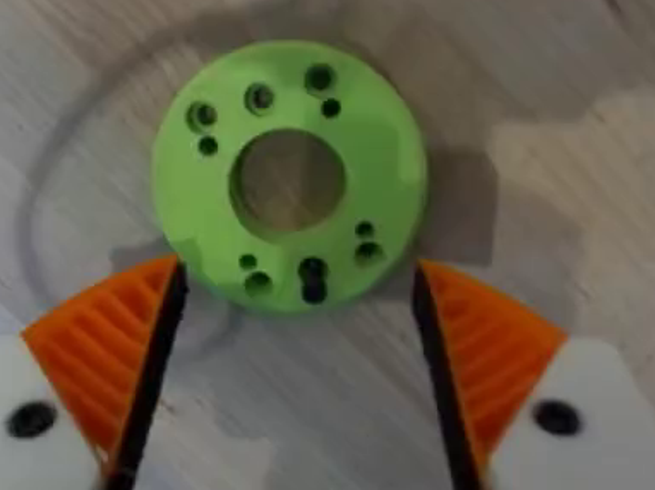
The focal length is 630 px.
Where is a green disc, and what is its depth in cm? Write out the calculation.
Pixel: (282, 84)
Endpoints: (153, 177), (426, 177)
Apparent size = 426 - 153 = 273 px
Actual size ~ 8.6 cm
Distance from the camera = focal length * actual size / apparent size = 630 * 8.6 / 273 = 19.8 cm
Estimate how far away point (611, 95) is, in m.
0.20
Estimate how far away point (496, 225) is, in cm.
21.8
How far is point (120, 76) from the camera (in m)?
0.21
